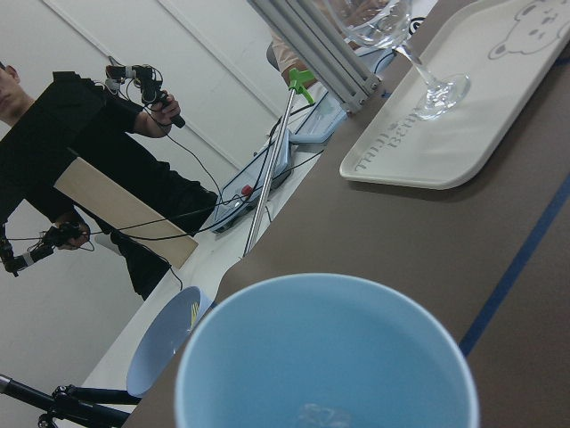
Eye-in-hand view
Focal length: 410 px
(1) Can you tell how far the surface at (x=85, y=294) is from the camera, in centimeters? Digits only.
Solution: 224.8
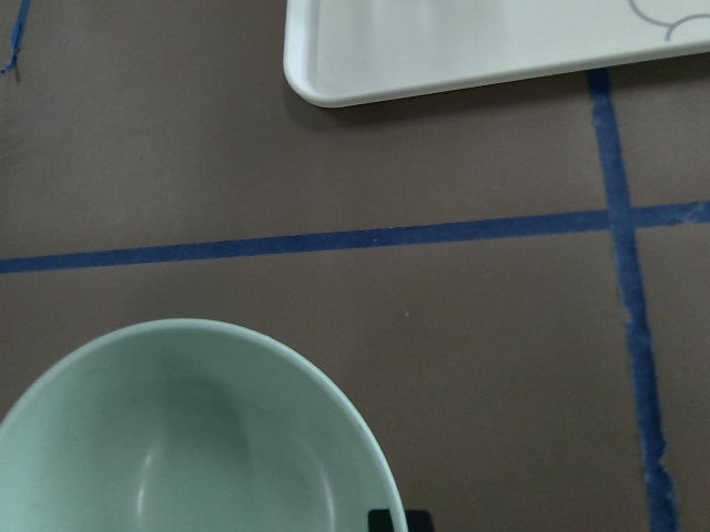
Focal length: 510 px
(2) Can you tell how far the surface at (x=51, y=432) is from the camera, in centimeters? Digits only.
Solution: 19.0
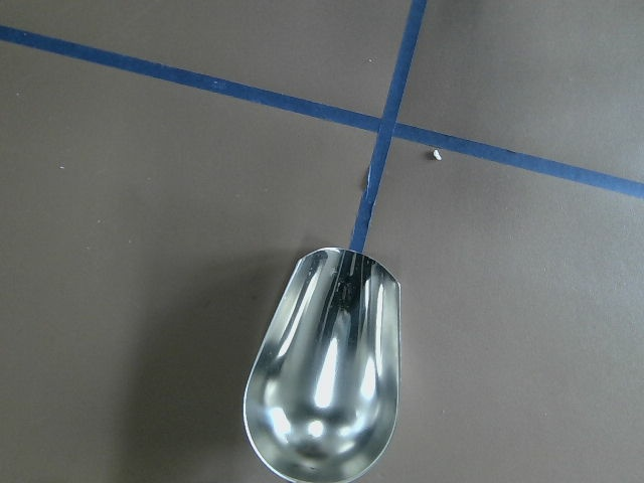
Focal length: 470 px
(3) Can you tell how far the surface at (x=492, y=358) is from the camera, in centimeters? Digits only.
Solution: 33.5
